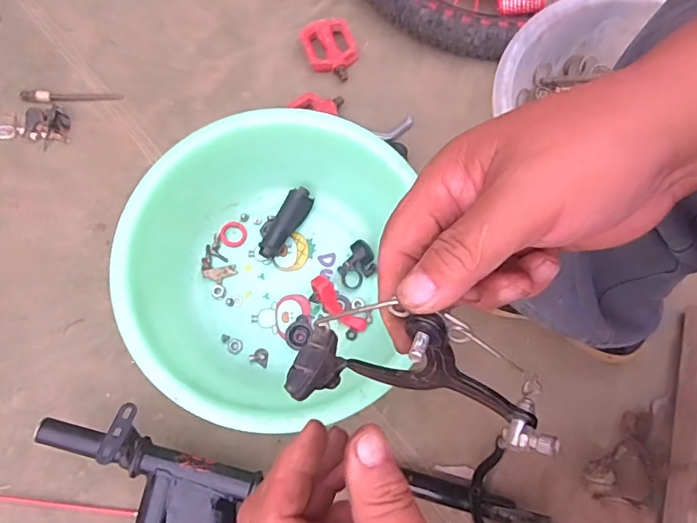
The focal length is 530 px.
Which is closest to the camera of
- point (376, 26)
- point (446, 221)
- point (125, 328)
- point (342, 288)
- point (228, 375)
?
point (446, 221)

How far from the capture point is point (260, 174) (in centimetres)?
68.6

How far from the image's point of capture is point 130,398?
0.633m

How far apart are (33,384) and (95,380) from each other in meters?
0.076

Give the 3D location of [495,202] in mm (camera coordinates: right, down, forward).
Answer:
(52, -21, 187)

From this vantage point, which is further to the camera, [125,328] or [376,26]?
[376,26]

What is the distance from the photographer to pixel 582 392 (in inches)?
25.98

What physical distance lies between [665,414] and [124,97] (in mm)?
832

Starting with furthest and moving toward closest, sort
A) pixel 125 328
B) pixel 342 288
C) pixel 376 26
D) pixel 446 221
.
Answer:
1. pixel 376 26
2. pixel 342 288
3. pixel 125 328
4. pixel 446 221

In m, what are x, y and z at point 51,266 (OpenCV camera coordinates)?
(-0.383, 0.007, 0.683)

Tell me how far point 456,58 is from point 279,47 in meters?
0.259

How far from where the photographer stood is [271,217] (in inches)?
27.96

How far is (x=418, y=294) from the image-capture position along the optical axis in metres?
0.206

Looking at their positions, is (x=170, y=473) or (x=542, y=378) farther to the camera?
(x=542, y=378)

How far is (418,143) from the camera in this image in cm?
73.5

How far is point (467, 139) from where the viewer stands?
0.211 m

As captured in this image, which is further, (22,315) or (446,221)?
(22,315)

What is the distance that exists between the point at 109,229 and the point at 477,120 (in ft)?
1.676

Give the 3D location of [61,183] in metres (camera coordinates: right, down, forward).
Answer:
(-0.386, -0.106, 0.714)

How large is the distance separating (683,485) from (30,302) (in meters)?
0.818

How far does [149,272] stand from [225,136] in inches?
7.14

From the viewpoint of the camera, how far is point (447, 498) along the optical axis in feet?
1.985

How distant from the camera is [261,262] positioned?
0.694 metres
